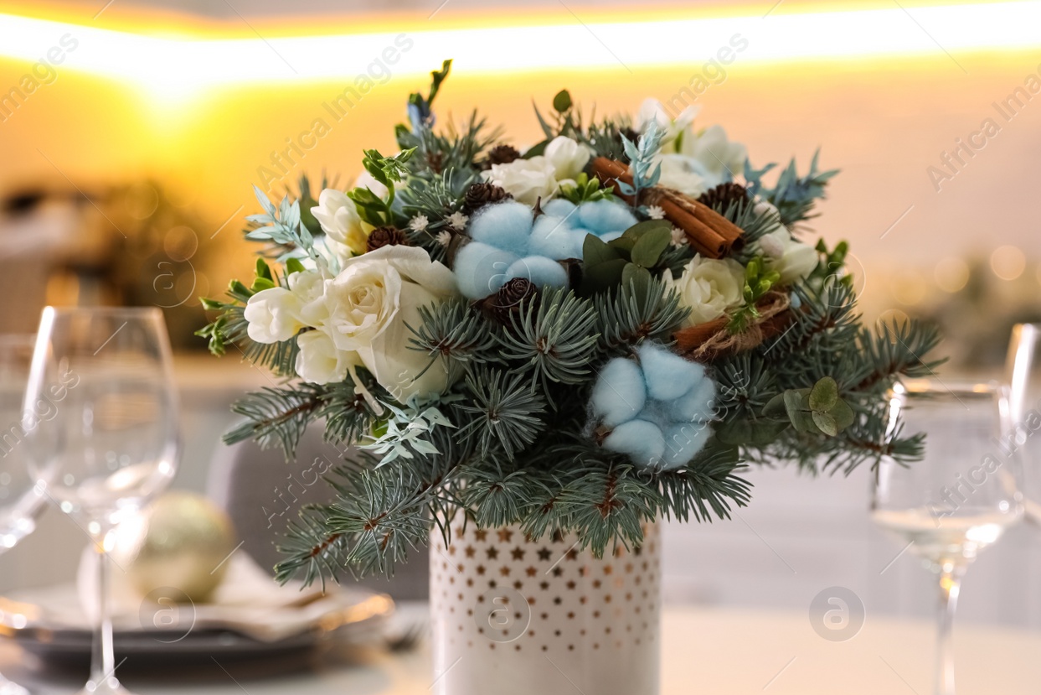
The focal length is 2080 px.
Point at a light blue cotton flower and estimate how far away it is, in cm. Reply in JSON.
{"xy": [531, 241], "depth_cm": 88.1}
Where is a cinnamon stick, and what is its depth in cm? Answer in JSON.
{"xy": [680, 212], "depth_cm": 90.0}
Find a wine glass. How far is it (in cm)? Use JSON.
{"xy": [105, 464], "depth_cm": 111.1}
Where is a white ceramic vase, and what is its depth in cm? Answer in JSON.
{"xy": [543, 666], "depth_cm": 93.5}
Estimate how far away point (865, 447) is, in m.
0.966
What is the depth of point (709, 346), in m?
0.861
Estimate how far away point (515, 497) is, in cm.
87.4
